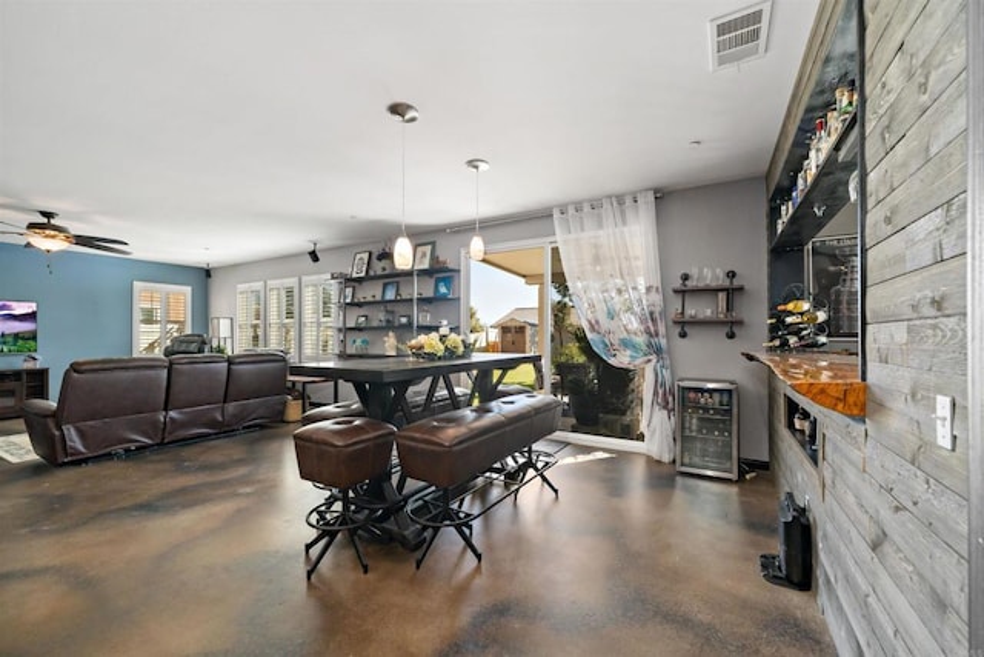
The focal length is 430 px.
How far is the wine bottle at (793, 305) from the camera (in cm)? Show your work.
Endpoints: (775, 309), (811, 303)
Real size: about 23.2 cm
Apparent size = sqrt((811 - 775)^2 + (309 - 303)^2) = 36 px
Depth = focal length * real size / apparent size = 430 * 23.2 / 36 = 277.1 cm
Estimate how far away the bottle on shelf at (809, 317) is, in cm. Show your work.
Endpoints: (784, 321), (828, 315)
Real size: about 28.6 cm
Apparent size = sqrt((828 - 784)^2 + (321 - 315)^2) = 44 px
Depth = focal length * real size / apparent size = 430 * 28.6 / 44 = 279.5 cm
